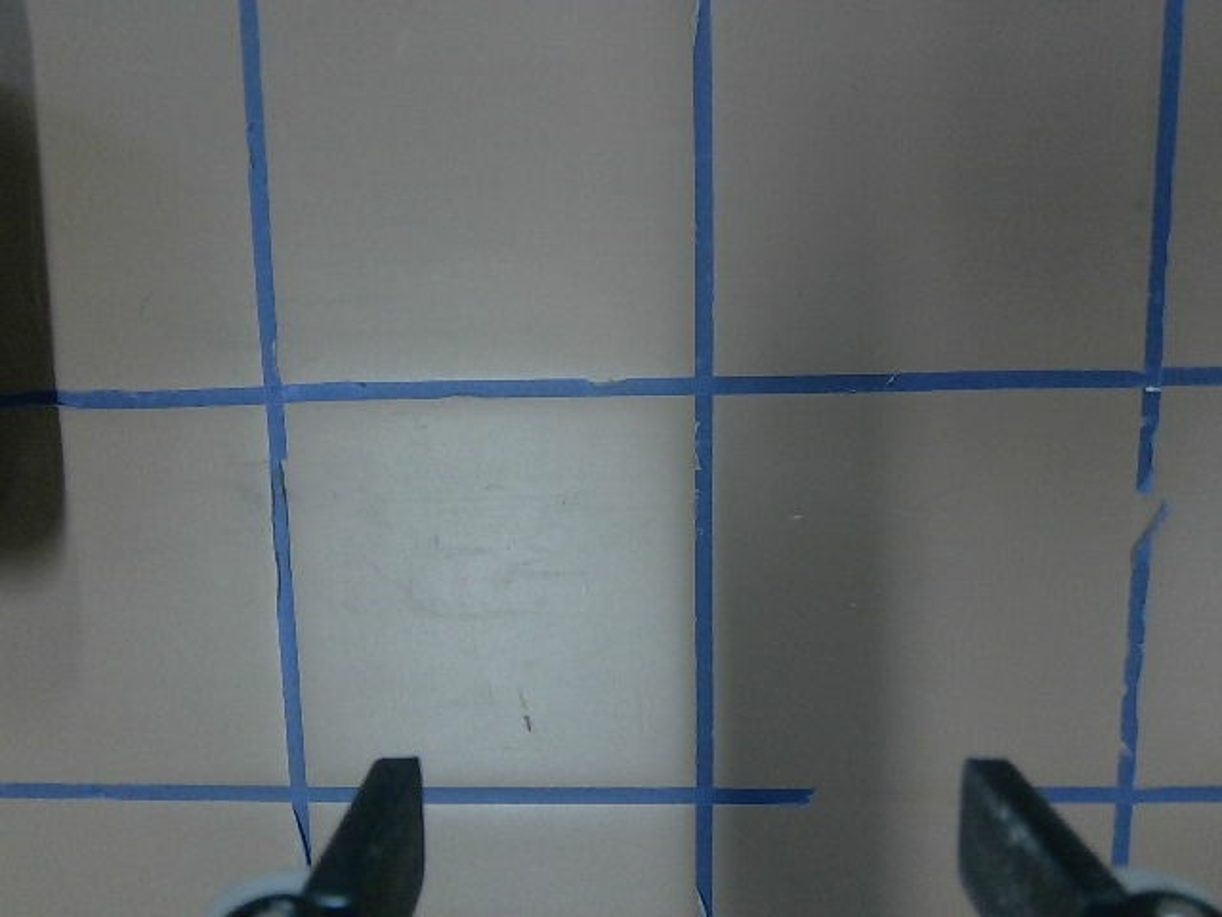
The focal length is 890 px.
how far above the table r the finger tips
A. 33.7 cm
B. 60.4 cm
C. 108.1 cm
A. 33.7 cm
